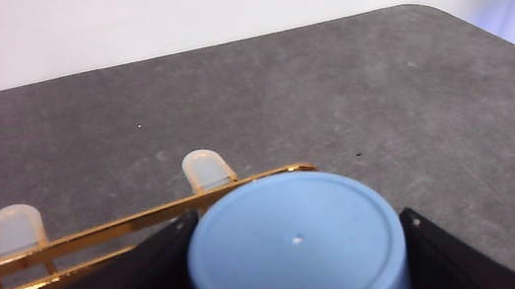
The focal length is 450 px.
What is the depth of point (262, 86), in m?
0.55
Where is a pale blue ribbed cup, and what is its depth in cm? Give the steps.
Pixel: (299, 266)
Endpoints: (189, 271), (406, 271)
Size in pixels = 406 - 189 = 217 px
Actual size ~ 5.0 cm
Depth = focal length * actual size / size in pixels = 450 * 5.0 / 217 = 10.4 cm
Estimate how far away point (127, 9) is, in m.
0.55
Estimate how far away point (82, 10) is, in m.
0.52
